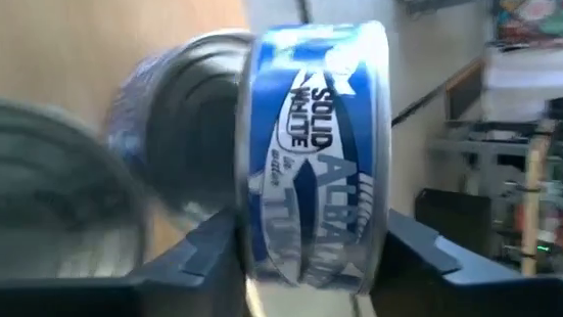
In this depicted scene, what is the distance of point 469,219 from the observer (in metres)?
2.875

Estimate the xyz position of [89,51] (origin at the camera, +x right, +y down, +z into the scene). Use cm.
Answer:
(-14.8, -8.2, 25.0)

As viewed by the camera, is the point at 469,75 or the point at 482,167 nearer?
the point at 482,167

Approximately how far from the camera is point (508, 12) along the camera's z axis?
4.379 meters

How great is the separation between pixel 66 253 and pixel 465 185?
3.758 metres

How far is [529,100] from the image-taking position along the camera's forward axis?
4.208 meters

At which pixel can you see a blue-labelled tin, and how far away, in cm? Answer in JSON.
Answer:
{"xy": [314, 156], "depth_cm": 7.3}

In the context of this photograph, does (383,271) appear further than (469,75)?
No

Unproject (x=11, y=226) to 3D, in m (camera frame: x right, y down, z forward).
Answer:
(-0.183, 0.046, 0.220)

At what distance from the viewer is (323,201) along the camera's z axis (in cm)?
7.5

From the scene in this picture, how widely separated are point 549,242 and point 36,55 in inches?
160.64

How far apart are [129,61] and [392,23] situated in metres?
2.599

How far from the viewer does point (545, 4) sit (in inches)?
162.42

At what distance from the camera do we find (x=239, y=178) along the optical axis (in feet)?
0.258

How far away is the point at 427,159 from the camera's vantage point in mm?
3316

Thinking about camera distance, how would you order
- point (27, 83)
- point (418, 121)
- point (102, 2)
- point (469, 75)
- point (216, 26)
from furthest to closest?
point (469, 75) → point (418, 121) → point (216, 26) → point (102, 2) → point (27, 83)

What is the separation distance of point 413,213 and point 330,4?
6.999ft

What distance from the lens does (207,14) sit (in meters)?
0.322
